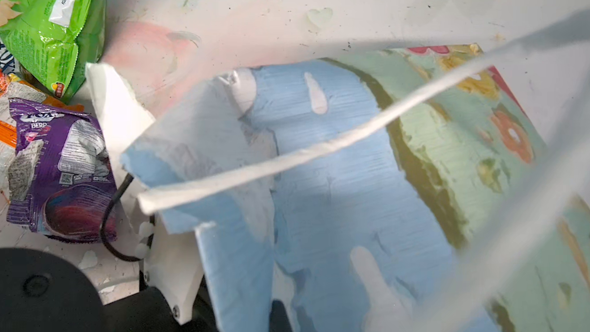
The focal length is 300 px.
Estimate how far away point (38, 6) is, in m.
0.35
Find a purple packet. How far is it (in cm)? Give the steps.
Position in the image: (60, 173)
Edges: (60, 240), (64, 108)
Size in pixels = √((64 - 60)² + (240 - 108)²) = 132 px
Real size ≈ 13.3 cm
Depth = focal length · real size / size in pixels = 300 · 13.3 / 132 = 30.2 cm
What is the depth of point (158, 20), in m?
0.44
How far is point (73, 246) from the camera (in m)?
0.33
